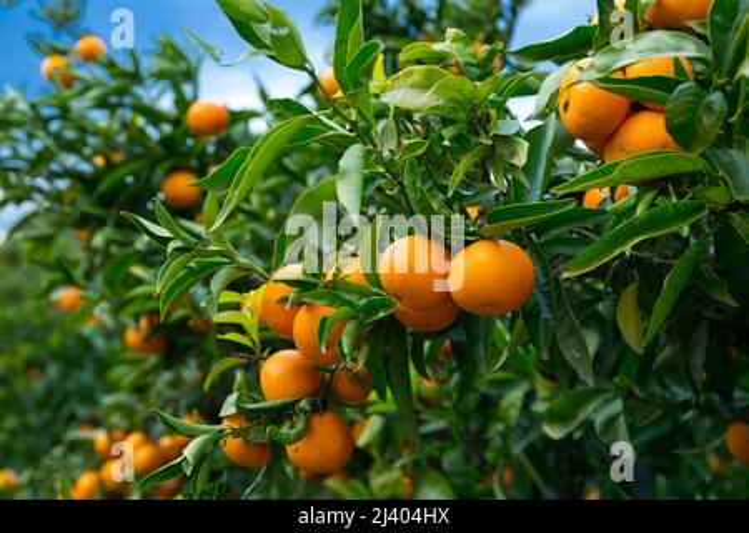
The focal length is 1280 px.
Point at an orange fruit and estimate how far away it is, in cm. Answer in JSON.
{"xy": [491, 278], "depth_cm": 91.1}
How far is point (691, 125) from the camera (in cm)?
86.9
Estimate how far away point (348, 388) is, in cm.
109.4
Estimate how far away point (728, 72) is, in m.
0.89
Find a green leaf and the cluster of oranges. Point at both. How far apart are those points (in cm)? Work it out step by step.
Green leaf: pixel (636, 172), depth ~ 88.3 cm
Cluster of oranges: pixel (418, 308), depth ~ 95.6 cm
Gap in the image plane ~ 17.6 cm
Depth gap = 95.6 - 88.3 = 7.3 cm
Straight-line distance = sqrt(gap in the image plane**2 + depth gap**2) = sqrt(17.6**2 + 7.3**2) = 19.1 cm
